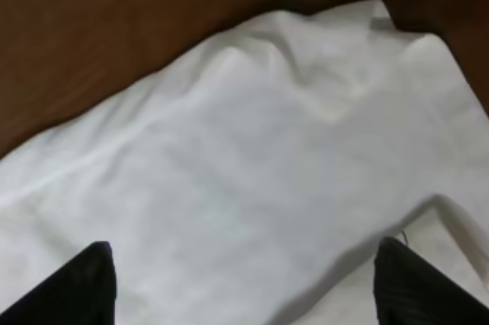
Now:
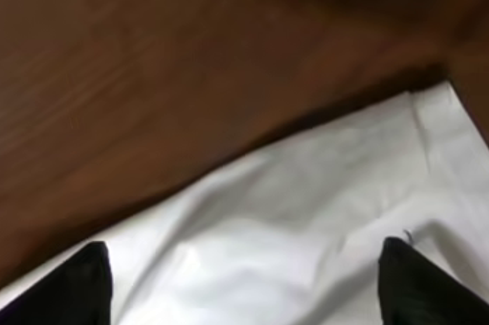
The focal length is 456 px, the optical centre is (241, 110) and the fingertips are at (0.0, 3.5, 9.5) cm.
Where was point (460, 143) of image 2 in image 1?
[463, 117]
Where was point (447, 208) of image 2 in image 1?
[448, 180]
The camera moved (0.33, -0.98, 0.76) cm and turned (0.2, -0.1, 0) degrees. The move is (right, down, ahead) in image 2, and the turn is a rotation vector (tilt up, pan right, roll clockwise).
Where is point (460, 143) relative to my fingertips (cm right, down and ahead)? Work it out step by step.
Match in image 1: (463, 117)
Lens distortion: small
Corrected for the turn = (463, 117) rotated by (-0.2, 0.1, 0) degrees = (464, 119)
Shift in y = 119 - 143 = -24 px
Pixels from centre = 119 - 110 = 9 px
Depth = (focal length * move down - pixels from centre * move ahead) / shift = (456 * (-0.98) - 9 * 0.76) / (-24) = (-446.88 - 6.84) / (-24) = -453.72 / (-24) = 18.9 cm
Right of the camera = (x - centre x) * depth / focal length = (460 - 241) * 18.9 / 456 = 9.1 cm
Down from the camera = (y - centre y) * depth / focal length = (143 - 110) * 18.9 / 456 = 1.4 cm
Offset = (right, down, depth) - fingertips = (9.1, 1.4, 18.9) - (0.0, 3.5, 9.5) = (9.1, -2.1, 9.4) cm
Between the fingers? no
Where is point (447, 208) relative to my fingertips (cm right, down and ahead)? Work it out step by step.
Match in image 1: (448, 180)
Lens distortion: small
Corrected for the turn = (448, 180) rotated by (-0.2, 0.1, 0) degrees = (449, 182)
Shift in y = 182 - 208 = -26 px
Pixels from centre = 182 - 110 = 72 px
Depth = (focal length * move down - pixels from centre * move ahead) / shift = (456 * (-0.98) - 72 * 0.76) / (-26) = (-446.88 - 54.72) / (-26) = -501.6 / (-26) = 19.3 cm
Right of the camera = (x - centre x) * depth / focal length = (447 - 241) * 19.3 / 456 = 8.7 cm
Down from the camera = (y - centre y) * depth / focal length = (208 - 110) * 19.3 / 456 = 4.1 cm
Offset = (right, down, depth) - fingertips = (8.7, 4.1, 19.3) - (0.0, 3.5, 9.5) = (8.7, 0.6, 9.8) cm
Between the fingers? no
